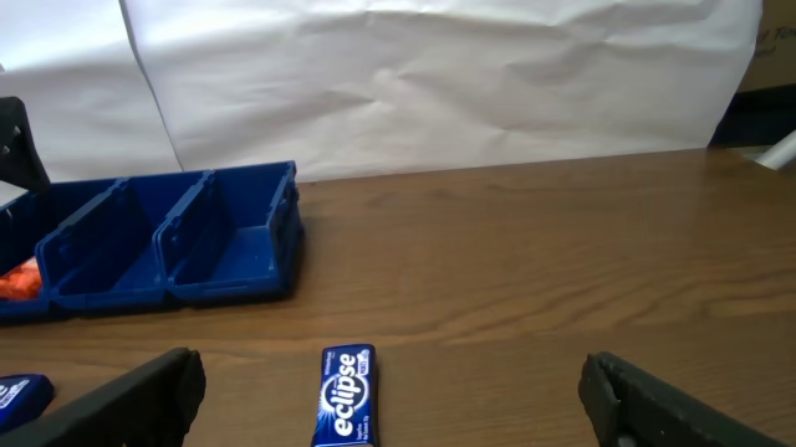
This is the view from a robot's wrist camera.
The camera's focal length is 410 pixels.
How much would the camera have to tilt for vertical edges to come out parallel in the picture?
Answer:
30 deg
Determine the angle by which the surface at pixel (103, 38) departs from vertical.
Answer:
2 deg
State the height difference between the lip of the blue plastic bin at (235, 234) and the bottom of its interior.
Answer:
7.8 cm
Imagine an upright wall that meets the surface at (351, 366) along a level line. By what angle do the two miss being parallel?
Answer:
86 deg
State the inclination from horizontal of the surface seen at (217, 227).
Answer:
87 deg
